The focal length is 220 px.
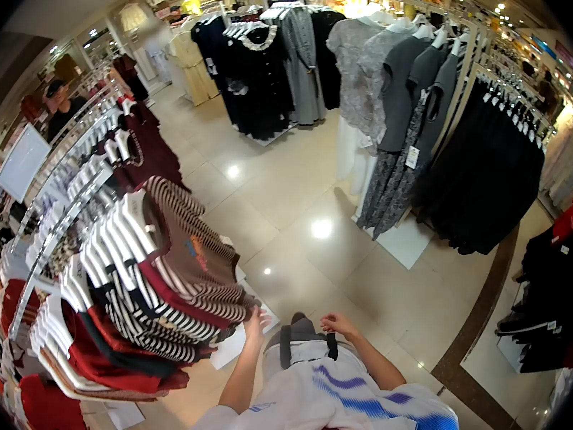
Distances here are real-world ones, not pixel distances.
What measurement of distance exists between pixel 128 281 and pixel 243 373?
1.127 feet

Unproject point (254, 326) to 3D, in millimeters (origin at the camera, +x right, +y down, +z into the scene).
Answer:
(-86, 303, 538)

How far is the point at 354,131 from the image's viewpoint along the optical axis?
1.264 m

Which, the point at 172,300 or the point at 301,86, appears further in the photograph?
the point at 301,86

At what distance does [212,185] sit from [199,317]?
1961 mm

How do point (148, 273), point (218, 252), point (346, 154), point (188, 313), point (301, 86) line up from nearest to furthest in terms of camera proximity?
1. point (148, 273)
2. point (188, 313)
3. point (218, 252)
4. point (346, 154)
5. point (301, 86)

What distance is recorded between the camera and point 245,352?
47.3 cm

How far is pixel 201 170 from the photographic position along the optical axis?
2328mm

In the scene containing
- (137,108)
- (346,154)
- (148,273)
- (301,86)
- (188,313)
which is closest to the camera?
(148,273)

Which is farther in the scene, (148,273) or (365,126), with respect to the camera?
(365,126)

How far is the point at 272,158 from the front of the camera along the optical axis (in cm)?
220.6

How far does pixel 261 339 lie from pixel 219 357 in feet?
3.487

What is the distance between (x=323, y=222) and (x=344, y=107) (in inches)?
36.34

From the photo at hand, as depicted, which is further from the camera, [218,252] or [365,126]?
[365,126]

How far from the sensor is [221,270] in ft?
2.479

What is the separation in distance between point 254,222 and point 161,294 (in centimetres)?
151.4

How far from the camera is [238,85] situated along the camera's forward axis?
1.679m

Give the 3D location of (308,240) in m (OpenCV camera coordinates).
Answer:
(0.171, 0.194, 1.674)

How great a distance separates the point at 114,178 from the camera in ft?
1.734

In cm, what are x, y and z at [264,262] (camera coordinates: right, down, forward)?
(-16.6, 35.9, 165.2)

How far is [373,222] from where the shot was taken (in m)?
1.456

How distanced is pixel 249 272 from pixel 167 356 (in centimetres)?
124.6

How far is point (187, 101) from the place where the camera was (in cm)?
309.3
